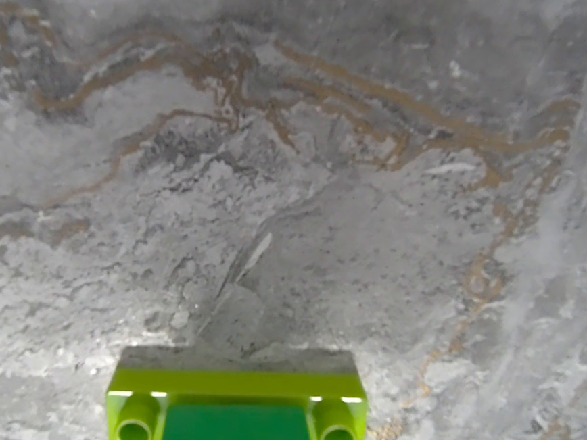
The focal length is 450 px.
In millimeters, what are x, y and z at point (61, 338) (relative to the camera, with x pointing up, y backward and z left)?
(-28, -109, 59)

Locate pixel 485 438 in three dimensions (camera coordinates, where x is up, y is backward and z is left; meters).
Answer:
(-0.055, -0.128, -0.051)

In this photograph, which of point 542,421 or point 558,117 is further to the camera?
point 542,421

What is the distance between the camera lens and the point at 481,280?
116 millimetres

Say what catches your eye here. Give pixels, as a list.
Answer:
- lime brick (236, 384)

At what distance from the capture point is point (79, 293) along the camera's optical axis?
0.106m

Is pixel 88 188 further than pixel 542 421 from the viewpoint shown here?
No

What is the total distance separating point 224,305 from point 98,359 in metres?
0.036

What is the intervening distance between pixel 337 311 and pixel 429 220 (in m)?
0.030

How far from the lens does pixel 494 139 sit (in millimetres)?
107

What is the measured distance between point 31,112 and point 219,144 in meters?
0.042

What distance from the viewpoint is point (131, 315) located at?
10.9 cm

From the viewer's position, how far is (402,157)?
10.6 centimetres

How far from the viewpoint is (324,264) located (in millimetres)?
111

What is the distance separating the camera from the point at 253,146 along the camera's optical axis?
10.2 cm

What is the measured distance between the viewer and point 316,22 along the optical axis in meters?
0.097

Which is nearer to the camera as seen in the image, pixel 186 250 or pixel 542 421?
pixel 186 250

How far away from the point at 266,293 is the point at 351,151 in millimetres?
37
